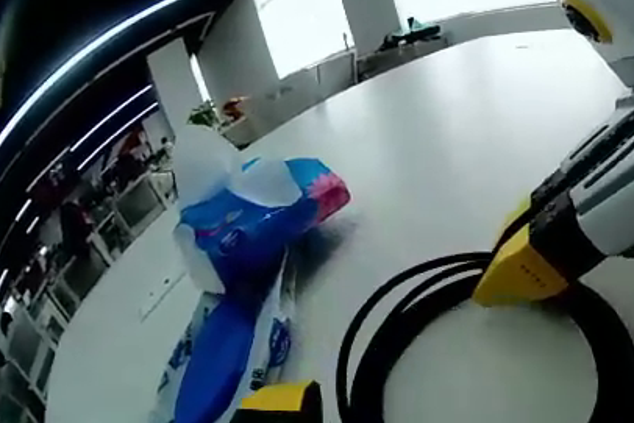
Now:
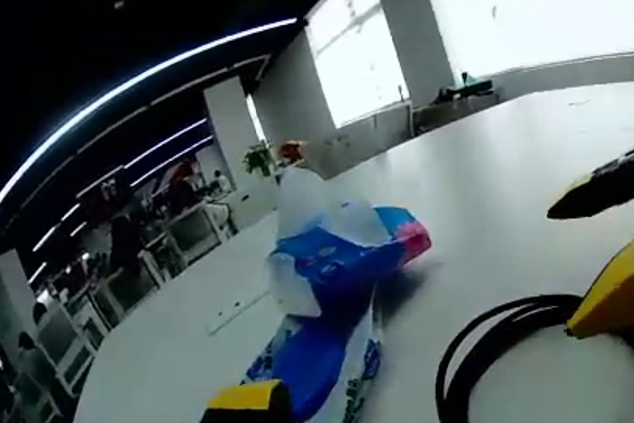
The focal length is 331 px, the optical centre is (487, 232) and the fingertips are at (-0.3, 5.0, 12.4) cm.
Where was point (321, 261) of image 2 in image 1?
[224, 229]
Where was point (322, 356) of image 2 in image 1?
[229, 341]
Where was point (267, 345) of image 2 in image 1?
[187, 328]
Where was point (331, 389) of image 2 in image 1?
[240, 380]
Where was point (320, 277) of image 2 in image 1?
[221, 248]
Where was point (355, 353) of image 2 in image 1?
[261, 336]
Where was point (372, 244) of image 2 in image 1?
[280, 203]
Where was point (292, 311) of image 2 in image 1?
[205, 287]
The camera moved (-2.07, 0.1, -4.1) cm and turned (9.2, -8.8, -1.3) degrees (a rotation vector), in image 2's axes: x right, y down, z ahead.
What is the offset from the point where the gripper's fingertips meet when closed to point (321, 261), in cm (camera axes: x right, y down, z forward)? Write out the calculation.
Same point in image 1: (224, 229)
Lens distortion: too large to triangulate
Depth by eye ≈ 22.7 cm
Right of the camera ≈ -12.5 cm
Down from the camera ≈ 2.2 cm
Offset = (right, down, depth) - fingertips = (-12.5, 2.2, 22.7) - (-0.3, 5.0, 12.4) = (-12.2, -2.8, 10.3) cm
Between the fingers? no
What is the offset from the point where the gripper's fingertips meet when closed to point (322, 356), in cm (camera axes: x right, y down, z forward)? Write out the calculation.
Same point in image 1: (229, 341)
Lens distortion: too large to triangulate
Depth by eye ≈ 20.9 cm
Right of the camera ≈ -12.2 cm
Down from the camera ≈ 9.2 cm
Offset = (right, down, depth) - fingertips = (-12.2, 9.2, 20.9) - (-0.3, 5.0, 12.4) = (-11.9, 4.2, 8.5) cm
Between the fingers? no
